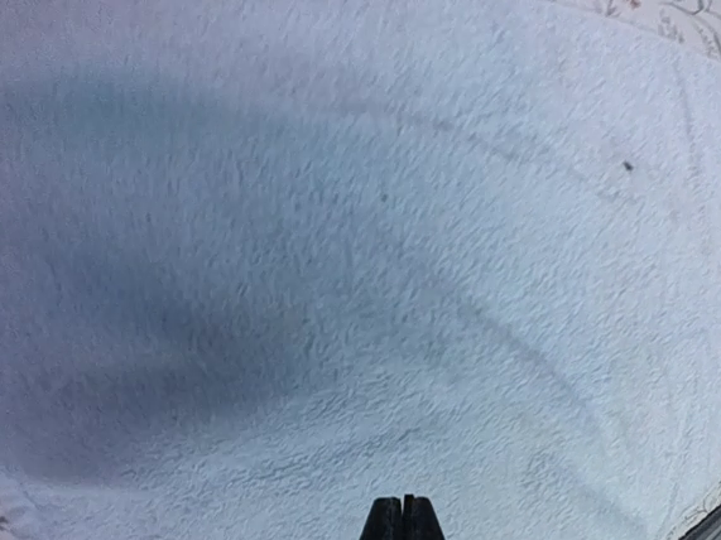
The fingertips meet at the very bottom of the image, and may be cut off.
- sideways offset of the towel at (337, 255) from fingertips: 0.7 in to the left
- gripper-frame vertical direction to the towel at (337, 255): up
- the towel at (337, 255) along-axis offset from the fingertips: 2.2 in
